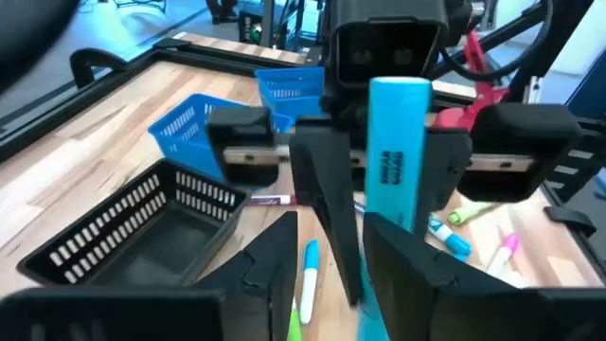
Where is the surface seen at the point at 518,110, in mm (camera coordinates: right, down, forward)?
(105, -31, 149)

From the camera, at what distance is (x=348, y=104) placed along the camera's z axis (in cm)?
16.4

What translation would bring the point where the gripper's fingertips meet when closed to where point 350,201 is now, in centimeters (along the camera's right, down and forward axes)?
(1.1, -0.7, 2.9)

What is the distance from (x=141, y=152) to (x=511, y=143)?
1.373 ft

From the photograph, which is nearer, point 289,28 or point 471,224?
point 471,224

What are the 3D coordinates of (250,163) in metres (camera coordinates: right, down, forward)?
(-0.032, -0.006, 0.181)

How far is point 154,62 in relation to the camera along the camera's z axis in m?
0.637

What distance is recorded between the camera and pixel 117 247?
0.296 m

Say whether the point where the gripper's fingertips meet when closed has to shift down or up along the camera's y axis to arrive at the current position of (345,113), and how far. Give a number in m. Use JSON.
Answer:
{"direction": "up", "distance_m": 0.051}

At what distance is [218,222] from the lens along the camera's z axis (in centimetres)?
33.9

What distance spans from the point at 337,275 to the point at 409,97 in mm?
253

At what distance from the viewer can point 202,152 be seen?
35.6 cm

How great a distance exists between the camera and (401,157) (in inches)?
3.92

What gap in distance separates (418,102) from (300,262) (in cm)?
25.5

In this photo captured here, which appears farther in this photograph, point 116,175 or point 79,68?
point 79,68

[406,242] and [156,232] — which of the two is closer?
[406,242]

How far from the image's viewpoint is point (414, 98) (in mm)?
92

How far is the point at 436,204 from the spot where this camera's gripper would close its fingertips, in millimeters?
57

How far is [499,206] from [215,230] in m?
0.382

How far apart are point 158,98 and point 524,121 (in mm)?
537

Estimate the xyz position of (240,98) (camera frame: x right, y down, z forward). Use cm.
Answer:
(-11.8, -13.8, 56.7)

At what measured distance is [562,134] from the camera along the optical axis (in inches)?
5.52

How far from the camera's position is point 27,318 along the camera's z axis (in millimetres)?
36

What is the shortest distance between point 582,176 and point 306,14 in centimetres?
269.4

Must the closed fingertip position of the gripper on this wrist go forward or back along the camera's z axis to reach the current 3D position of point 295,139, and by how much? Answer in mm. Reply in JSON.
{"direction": "forward", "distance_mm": 40}

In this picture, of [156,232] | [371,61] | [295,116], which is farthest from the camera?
[295,116]

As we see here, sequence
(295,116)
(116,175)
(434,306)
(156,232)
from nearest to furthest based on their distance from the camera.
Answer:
(434,306) < (156,232) < (116,175) < (295,116)
